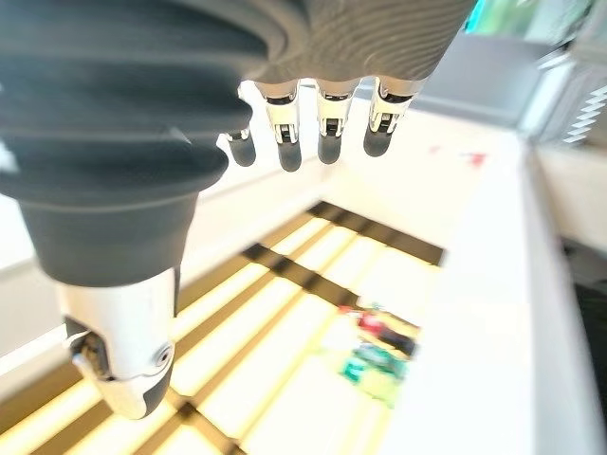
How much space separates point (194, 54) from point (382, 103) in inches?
3.94

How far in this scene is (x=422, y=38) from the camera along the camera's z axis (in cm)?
9.6

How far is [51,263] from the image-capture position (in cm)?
9.6

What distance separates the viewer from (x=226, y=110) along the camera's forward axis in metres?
0.085

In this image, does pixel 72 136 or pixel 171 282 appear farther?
pixel 171 282

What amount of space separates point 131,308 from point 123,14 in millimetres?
89

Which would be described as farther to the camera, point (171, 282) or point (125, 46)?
point (171, 282)

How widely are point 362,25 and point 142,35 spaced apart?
0.204 feet

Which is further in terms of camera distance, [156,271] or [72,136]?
[156,271]

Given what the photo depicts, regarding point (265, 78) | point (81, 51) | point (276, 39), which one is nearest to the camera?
point (81, 51)

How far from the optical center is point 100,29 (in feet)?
0.196

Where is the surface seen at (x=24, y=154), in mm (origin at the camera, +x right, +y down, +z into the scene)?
(-63, -21, 71)

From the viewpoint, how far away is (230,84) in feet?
0.278

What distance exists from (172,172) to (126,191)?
13 millimetres

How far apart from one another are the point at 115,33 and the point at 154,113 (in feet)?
0.057

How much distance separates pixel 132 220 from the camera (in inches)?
3.54

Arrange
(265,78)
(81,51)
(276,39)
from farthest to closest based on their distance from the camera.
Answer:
(265,78), (276,39), (81,51)

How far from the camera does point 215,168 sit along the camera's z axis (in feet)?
0.306

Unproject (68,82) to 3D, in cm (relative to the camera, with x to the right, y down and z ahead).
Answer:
(-4.8, -3.4, 6.5)

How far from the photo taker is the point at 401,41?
0.097 metres

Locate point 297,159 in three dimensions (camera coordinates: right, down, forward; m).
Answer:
(0.006, -0.056, 0.203)

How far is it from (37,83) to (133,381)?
11.7cm

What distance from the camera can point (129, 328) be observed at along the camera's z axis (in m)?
0.115
